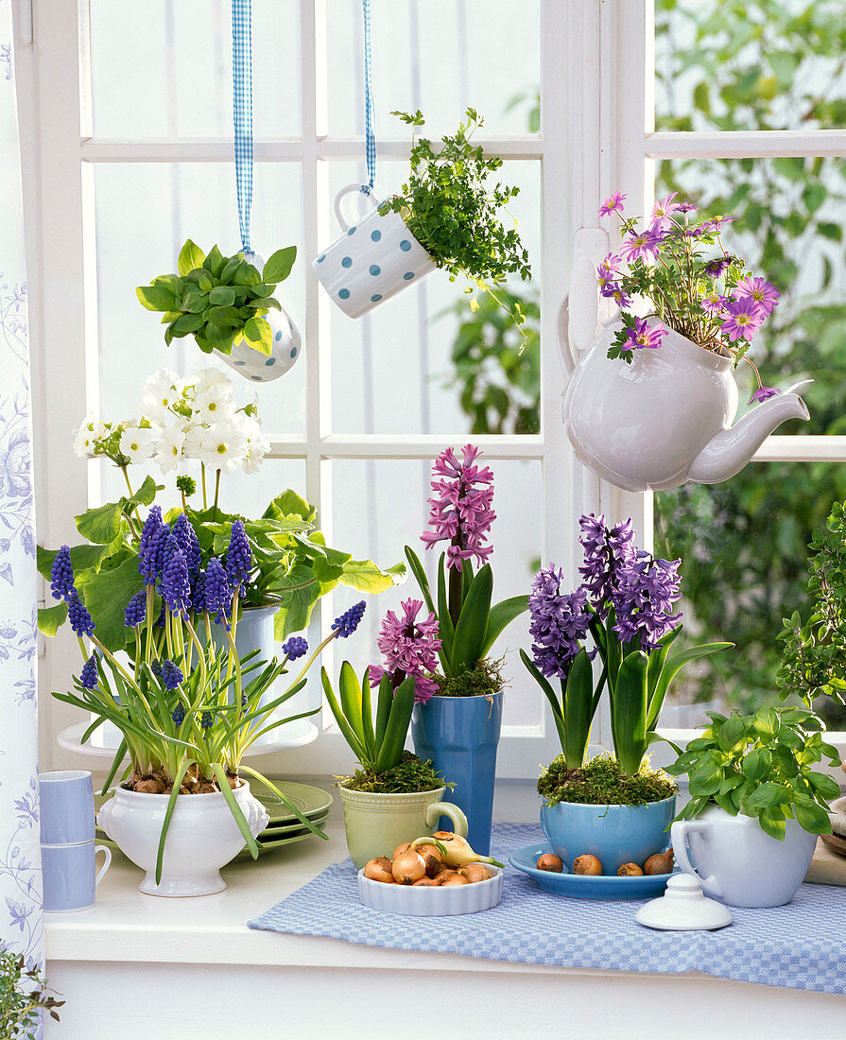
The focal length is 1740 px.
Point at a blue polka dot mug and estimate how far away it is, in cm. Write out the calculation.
Location: (370, 259)
Edges: (336, 303), (401, 217)
Apparent size = √((401 - 336)² + (303 - 217)²) = 108 px
Real size ≈ 11.0 cm
Distance from the camera = focal length × real size / apparent size = 1740 × 11.0 / 108 = 177.2 cm
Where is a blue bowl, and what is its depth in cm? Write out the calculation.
Location: (608, 831)
Edges: (543, 832), (668, 830)
Apparent size = √((668 - 543)² + (832 - 830)²) = 125 px
Real size ≈ 11.7 cm
Distance from the camera = focal length × real size / apparent size = 1740 × 11.7 / 125 = 162.9 cm
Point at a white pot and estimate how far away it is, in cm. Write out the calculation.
Location: (662, 415)
Edges: (564, 401), (807, 417)
Apparent size = √((807 - 564)² + (417 - 401)²) = 244 px
Real size ≈ 22.4 cm
Distance from the camera = focal length × real size / apparent size = 1740 × 22.4 / 244 = 159.7 cm
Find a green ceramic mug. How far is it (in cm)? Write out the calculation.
Location: (392, 820)
Edges: (345, 828), (459, 809)
Apparent size = √((459 - 345)² + (828 - 809)²) = 116 px
Real size ≈ 10.9 cm
Distance from the camera = focal length × real size / apparent size = 1740 × 10.9 / 116 = 163.5 cm
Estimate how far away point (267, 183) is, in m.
1.924
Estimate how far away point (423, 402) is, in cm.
195.4
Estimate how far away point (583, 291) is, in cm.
171.2
